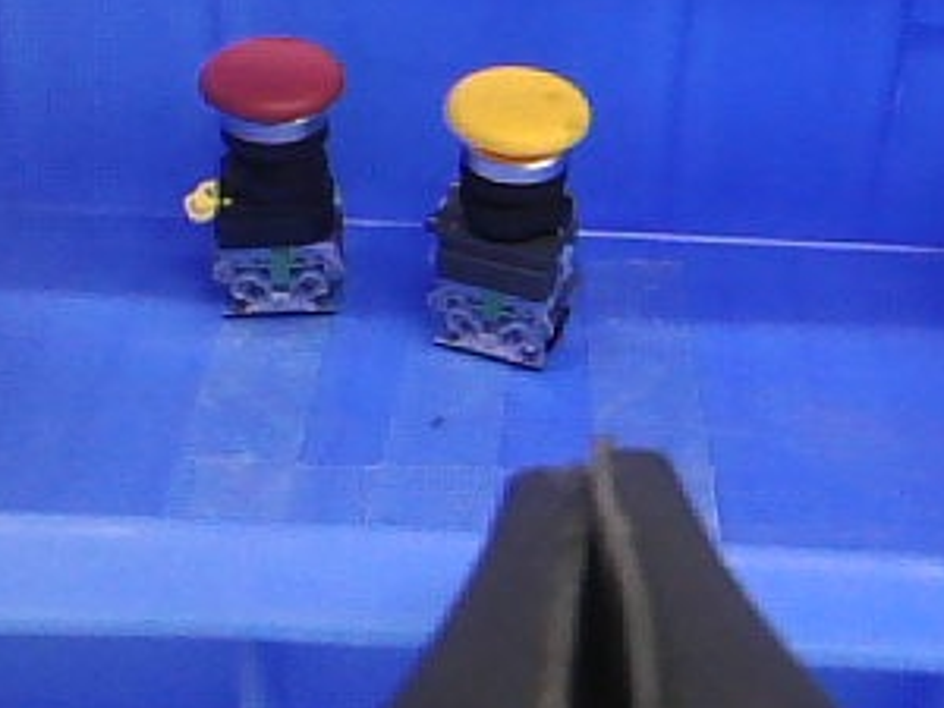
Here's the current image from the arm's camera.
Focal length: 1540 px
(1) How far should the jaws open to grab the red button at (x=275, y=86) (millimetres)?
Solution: I'd say 38 millimetres.
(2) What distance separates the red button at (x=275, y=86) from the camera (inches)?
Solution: Somewhere near 15.9 inches.
